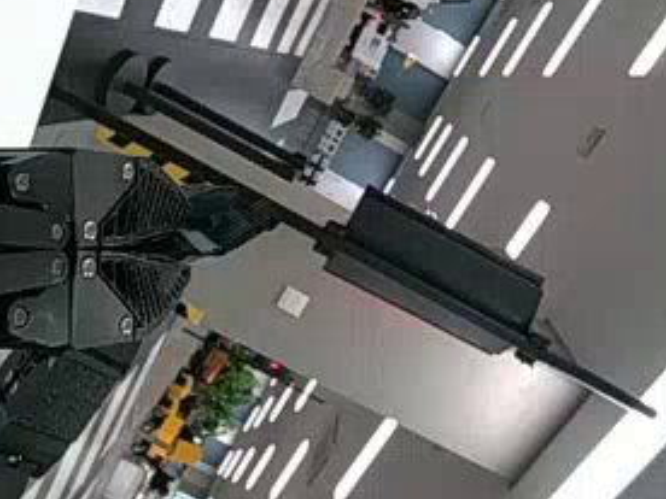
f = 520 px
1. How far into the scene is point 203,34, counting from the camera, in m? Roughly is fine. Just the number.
2.8
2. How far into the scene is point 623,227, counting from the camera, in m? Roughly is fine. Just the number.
3.0
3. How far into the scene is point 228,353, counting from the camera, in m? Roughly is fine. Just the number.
8.6
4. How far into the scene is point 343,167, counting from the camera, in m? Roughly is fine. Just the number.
10.9
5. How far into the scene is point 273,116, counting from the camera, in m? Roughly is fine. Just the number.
5.9
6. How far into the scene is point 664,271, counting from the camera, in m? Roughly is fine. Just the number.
2.5
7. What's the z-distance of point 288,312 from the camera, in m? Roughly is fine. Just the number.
2.5
